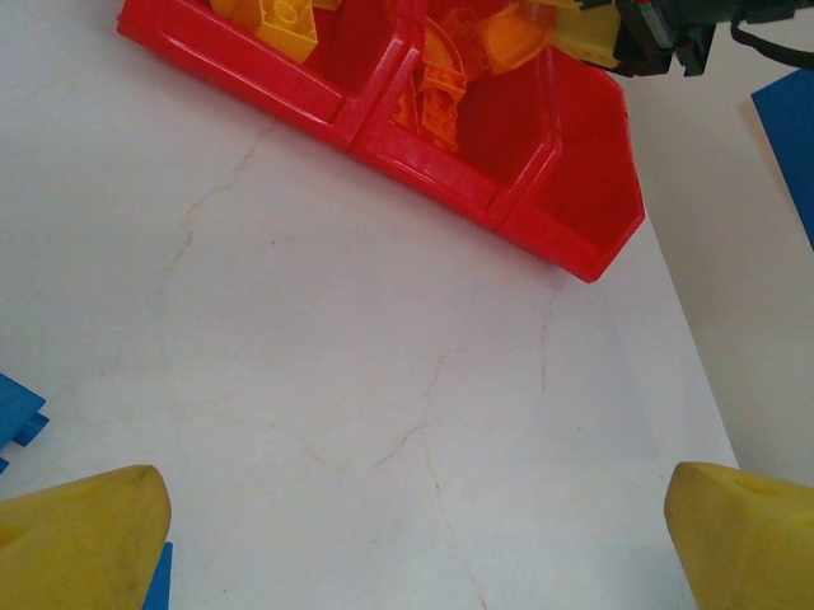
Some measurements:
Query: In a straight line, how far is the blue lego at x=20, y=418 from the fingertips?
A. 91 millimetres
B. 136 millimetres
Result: B
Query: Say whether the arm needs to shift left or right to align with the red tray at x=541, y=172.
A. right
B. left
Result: A
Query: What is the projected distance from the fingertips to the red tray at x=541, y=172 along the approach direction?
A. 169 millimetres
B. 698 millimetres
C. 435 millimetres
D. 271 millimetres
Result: D
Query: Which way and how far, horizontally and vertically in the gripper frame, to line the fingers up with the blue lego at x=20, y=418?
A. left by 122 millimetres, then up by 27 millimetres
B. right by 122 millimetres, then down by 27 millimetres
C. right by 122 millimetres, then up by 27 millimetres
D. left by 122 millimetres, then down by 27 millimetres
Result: D
